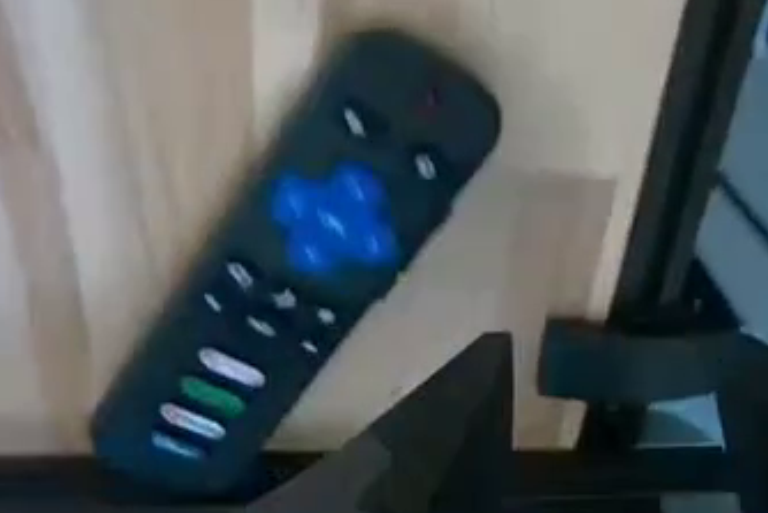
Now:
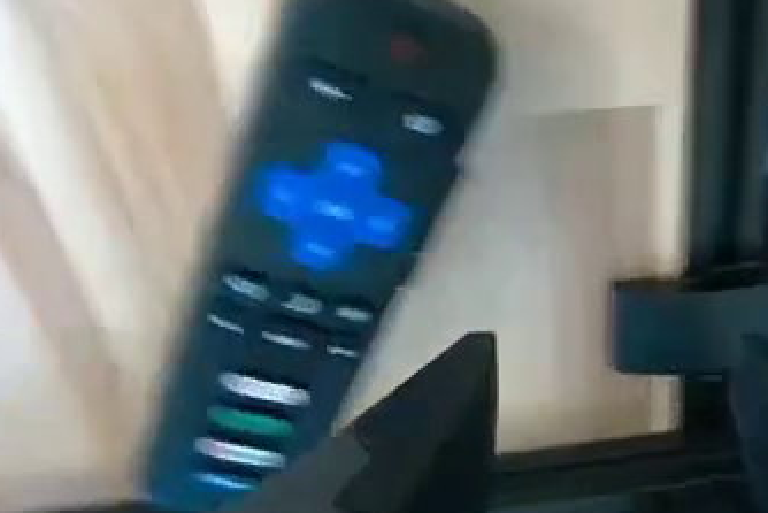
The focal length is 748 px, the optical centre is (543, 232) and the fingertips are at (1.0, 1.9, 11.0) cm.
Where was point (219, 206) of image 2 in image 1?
[230, 203]
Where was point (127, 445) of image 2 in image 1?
[90, 401]
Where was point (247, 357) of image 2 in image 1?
[228, 337]
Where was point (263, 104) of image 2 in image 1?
[291, 124]
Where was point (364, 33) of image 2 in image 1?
[392, 85]
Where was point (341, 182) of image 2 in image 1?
[346, 202]
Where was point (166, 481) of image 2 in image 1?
[119, 440]
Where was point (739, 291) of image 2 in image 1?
[652, 339]
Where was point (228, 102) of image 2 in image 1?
[258, 116]
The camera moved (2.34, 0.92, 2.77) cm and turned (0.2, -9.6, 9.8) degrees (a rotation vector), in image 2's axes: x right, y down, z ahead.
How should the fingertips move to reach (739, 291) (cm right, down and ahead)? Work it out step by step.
In image 1: (652, 339)
Lens distortion: small
Without the rotation = (652, 339) rotated by (-0.2, 9.6, -9.8) degrees = (802, 314)
Parallax in x = 802 - 739 = 63 px
Pixels from centre = 802 - 543 = 259 px
Depth = (focal length × move right - pixels from centre × move ahead) / parallax = (748 × 2.34 - 259 × 2.77) / 63 = (1750.32 - 717.43) / 63 = 1032.89 / 63 = 16.4 cm
Right of the camera = (x - centre x) × depth / focal length = (739 - 543) × 16.4 / 748 = 4.3 cm
Down from the camera = (y - centre y) × depth / focal length = (291 - 232) × 16.4 / 748 = 1.3 cm
Offset = (right, down, depth) - fingertips = (4.3, 1.3, 16.4) - (1.0, 1.9, 11.0) = (3.3, -0.6, 5.4) cm
Between the fingers? no
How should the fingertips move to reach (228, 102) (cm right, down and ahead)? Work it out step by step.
In image 1: (258, 116)
Lens distortion: small
Without the rotation = (258, 116) rotated by (-0.2, 9.6, -9.8) degrees = (379, 162)
Parallax in x = 379 - 228 = 151 px
Pixels from centre = 379 - 543 = -164 px
Depth = (focal length × move right - pixels from centre × move ahead) / parallax = (748 × 2.34 - (-164) × 2.77) / 151 = (1750.32 - (-454.28)) / 151 = 2204.6 / 151 = 14.6 cm
Right of the camera = (x - centre x) × depth / focal length = (228 - 543) × 14.6 / 748 = -6.1 cm
Down from the camera = (y - centre y) × depth / focal length = (102 - 232) × 14.6 / 748 = -2.5 cm
Offset = (right, down, depth) - fingertips = (-6.1, -2.5, 14.6) - (1.0, 1.9, 11.0) = (-7.1, -4.4, 3.6) cm
Between the fingers? no
